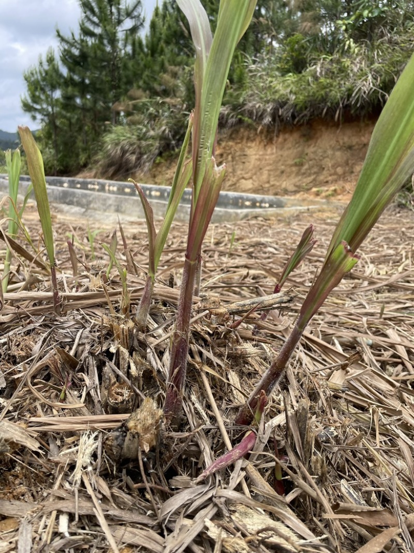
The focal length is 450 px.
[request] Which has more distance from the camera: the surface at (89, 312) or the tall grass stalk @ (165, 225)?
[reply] the surface at (89, 312)
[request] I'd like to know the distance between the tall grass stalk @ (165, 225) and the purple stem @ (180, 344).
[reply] about 13.3 centimetres
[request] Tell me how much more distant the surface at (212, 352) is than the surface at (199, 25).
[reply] about 16.2 centimetres
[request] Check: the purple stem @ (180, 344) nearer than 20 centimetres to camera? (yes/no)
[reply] no
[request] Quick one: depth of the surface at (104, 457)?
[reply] about 44.2 centimetres
